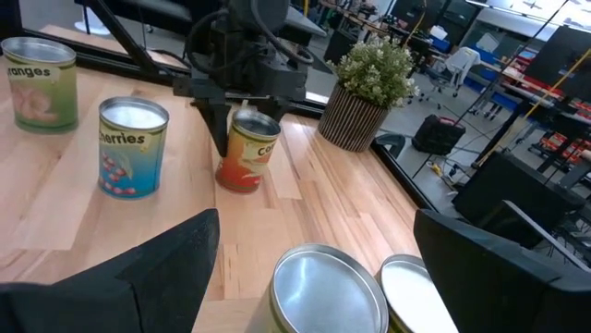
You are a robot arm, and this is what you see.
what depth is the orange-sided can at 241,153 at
About 0.393 meters from the camera.

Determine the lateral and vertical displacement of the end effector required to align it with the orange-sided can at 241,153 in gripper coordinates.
The alignment correction needed for the orange-sided can at 241,153 in the end effector's frame is 0.080 meters to the left and 0.064 meters down.

